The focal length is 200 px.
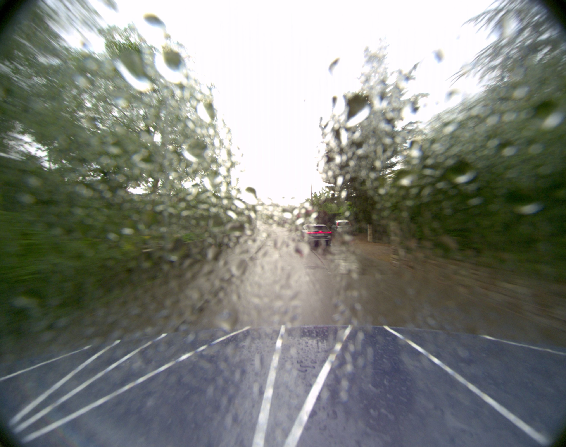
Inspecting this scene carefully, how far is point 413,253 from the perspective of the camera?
567 centimetres

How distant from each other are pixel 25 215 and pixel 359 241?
17443mm

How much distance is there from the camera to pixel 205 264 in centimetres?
779

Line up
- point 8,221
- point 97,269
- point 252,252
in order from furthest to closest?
point 252,252
point 8,221
point 97,269

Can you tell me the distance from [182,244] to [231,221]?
884 centimetres

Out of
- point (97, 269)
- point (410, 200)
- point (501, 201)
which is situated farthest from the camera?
point (410, 200)

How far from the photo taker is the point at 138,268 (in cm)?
452

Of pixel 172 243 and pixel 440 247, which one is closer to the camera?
pixel 440 247

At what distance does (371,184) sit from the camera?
1315cm

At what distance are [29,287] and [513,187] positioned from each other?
681cm

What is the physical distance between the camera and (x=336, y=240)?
17407 millimetres

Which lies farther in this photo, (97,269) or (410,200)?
(410,200)

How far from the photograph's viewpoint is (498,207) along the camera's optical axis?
11.0ft

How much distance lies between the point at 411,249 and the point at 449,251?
156 centimetres

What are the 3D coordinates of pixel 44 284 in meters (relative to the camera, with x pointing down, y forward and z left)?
(0.81, 2.75, 3.32)

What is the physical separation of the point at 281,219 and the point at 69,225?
50880mm

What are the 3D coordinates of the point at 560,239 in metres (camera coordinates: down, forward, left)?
(0.18, 2.48, -3.45)

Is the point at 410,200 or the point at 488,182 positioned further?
the point at 410,200

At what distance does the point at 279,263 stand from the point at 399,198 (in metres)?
5.13

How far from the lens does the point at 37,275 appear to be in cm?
281

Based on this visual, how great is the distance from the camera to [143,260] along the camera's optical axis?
15.3 ft

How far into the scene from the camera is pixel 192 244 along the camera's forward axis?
7716 mm

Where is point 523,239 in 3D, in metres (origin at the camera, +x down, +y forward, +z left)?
(0.20, 2.95, -3.56)
